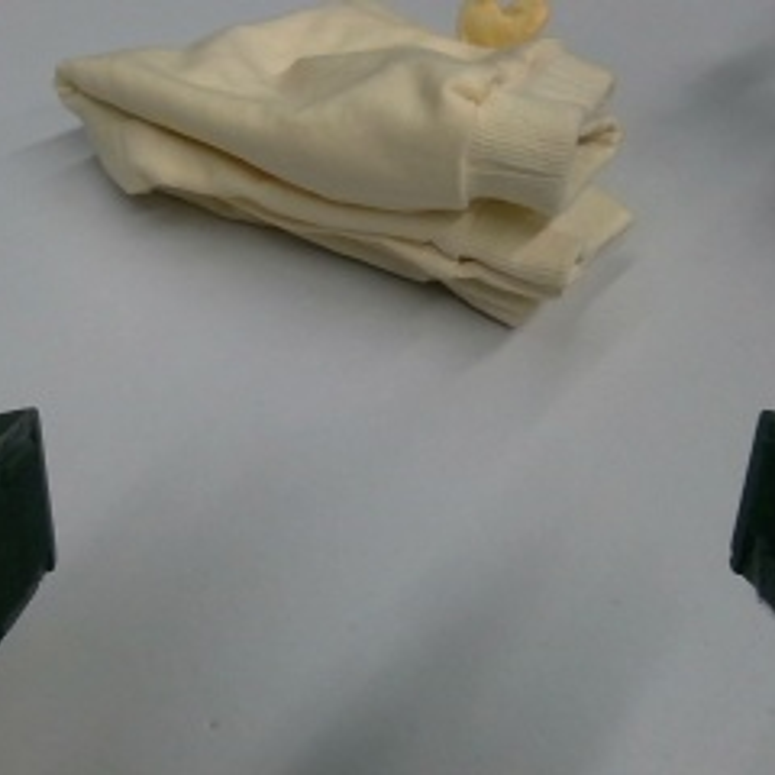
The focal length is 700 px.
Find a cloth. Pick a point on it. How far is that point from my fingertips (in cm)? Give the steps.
Where the fingertips would meet: pixel (389, 434), depth ≈ 11.4 cm
Cloth: pixel (411, 146), depth ≈ 19.5 cm
Ahead = object depth - fingertip depth = 19.5 - 11.4 = 8.1 cm
Right of the fingertips ≈ 1.3 cm
Down from the fingertips ≈ -7.5 cm
Distance = sqrt(ahead^2 + right^2 + down^2) = sqrt(8.1^2 + 1.3^2 + (-7.5)^2) = 11.1 cm
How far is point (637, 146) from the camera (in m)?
0.326
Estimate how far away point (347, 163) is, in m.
0.205
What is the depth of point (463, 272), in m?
0.221
